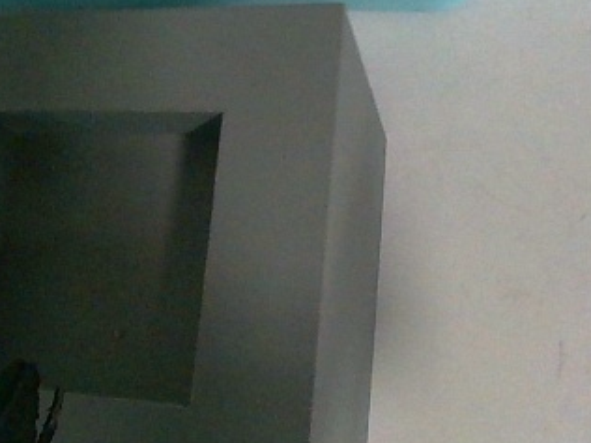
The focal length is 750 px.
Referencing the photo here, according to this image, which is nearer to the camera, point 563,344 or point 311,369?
point 311,369

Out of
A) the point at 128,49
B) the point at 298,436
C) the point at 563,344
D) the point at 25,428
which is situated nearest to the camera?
the point at 25,428

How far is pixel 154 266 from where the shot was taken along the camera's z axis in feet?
0.453

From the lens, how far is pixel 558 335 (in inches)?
7.47

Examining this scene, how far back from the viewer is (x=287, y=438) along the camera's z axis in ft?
0.382

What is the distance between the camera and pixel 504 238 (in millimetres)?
197

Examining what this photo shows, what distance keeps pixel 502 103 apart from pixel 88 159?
115 mm

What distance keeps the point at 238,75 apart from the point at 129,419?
0.203 feet

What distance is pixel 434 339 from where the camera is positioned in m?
0.196

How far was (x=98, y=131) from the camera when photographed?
14.5cm

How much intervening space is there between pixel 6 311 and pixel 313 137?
6.9 centimetres

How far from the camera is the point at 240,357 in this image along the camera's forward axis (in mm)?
121

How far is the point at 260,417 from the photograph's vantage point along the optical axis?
0.118 m

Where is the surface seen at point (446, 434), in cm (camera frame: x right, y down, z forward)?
(3.7, 5.3, 19.0)

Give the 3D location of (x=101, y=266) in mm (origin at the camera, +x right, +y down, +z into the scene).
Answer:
(-37, 9, 140)

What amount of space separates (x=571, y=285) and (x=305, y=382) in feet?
0.329

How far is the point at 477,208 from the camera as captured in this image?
7.87 inches

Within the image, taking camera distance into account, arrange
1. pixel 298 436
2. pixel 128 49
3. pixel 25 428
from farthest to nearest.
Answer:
1. pixel 128 49
2. pixel 298 436
3. pixel 25 428

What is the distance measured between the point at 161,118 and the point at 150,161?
1.1 cm

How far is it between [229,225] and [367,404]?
83 mm

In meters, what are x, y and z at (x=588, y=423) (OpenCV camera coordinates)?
(0.070, 0.049, 0.185)

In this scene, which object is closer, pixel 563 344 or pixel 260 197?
pixel 260 197
